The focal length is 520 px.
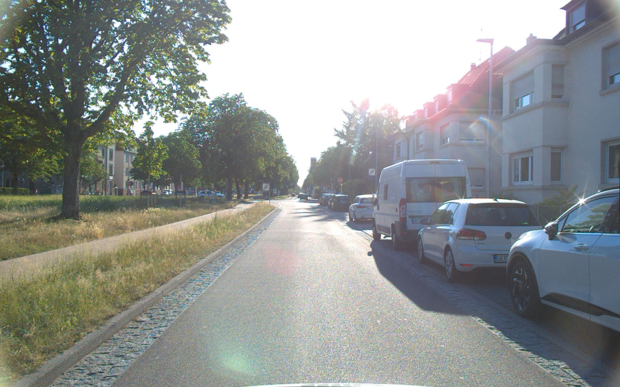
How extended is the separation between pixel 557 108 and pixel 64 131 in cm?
1807

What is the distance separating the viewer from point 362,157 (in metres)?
79.5

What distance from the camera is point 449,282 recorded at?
921 cm

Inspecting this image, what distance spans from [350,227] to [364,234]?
441cm

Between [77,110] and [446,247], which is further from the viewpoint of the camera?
[77,110]

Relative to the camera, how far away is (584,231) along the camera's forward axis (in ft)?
18.4

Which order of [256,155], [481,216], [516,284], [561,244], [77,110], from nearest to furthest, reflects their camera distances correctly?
[561,244]
[516,284]
[481,216]
[77,110]
[256,155]

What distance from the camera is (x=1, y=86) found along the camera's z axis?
1435 centimetres

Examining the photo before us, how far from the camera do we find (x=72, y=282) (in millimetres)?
7035

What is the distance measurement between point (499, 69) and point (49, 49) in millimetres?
18372

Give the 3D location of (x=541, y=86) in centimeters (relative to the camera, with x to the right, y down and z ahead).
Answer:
(881, -386, 2028)

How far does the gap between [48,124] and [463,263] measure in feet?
44.7

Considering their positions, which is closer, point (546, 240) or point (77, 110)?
point (546, 240)

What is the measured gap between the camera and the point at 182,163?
36.2 metres

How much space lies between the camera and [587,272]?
17.8ft

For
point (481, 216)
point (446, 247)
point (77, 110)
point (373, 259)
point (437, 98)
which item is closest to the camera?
point (481, 216)

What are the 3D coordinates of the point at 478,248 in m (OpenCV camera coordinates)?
(2.80, 0.94, 8.94)

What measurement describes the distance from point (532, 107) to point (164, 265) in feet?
55.0

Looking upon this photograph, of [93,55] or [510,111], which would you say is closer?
[93,55]

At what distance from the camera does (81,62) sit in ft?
56.1

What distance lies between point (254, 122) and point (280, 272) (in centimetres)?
5052

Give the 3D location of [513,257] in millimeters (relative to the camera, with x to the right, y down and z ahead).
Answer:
(2679, 863, 7045)

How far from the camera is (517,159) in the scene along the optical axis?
23.3 meters
